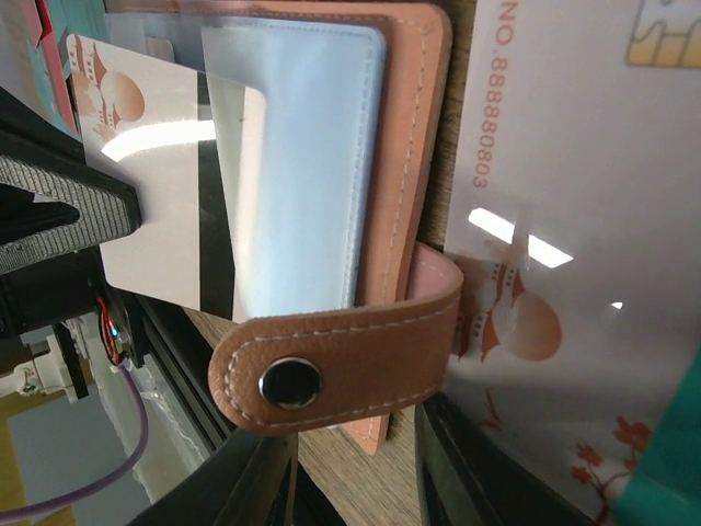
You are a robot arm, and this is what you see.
Report the point-to-point distance between the snap strap at x=329, y=356 and the white striped card at x=163, y=164. [cm] Number only.
8.9
Looking at this photo, what's the depth of the snap strap at x=329, y=356 in cm? Number only.
6.6
Judge whether the white striped card at x=163, y=164 lies more than 5 centimetres away from the camera.
yes
